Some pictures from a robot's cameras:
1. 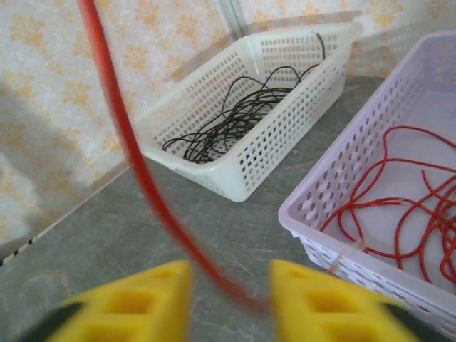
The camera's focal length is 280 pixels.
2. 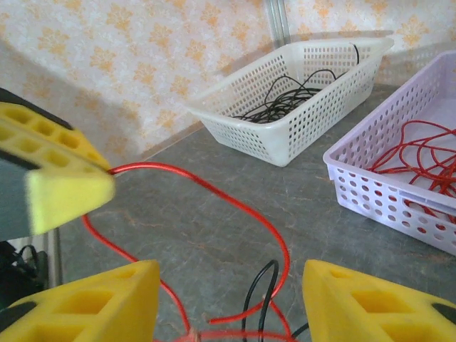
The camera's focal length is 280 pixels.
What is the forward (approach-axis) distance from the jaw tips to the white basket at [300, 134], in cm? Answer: 34.9
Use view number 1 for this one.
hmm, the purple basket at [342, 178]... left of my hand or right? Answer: right
